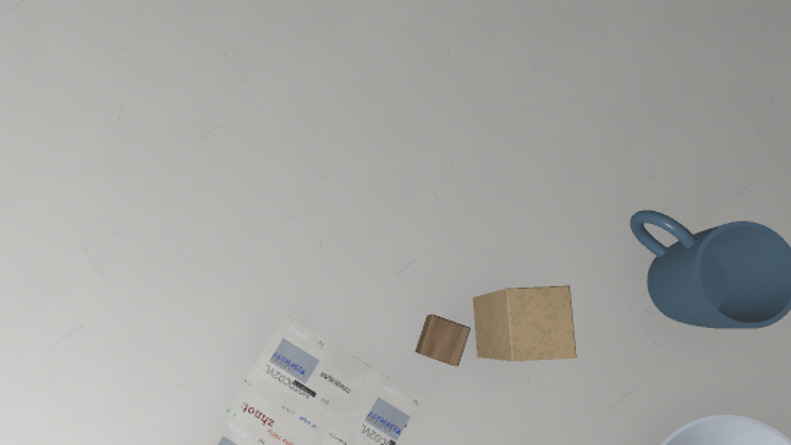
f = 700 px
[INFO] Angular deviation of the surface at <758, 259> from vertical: 2 degrees
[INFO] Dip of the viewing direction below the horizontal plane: 79 degrees
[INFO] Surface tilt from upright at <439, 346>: 90 degrees
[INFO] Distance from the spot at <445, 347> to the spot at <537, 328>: 0.091 meters
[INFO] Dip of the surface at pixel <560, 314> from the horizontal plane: 0 degrees
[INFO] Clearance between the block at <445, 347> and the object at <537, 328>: 0.010 meters
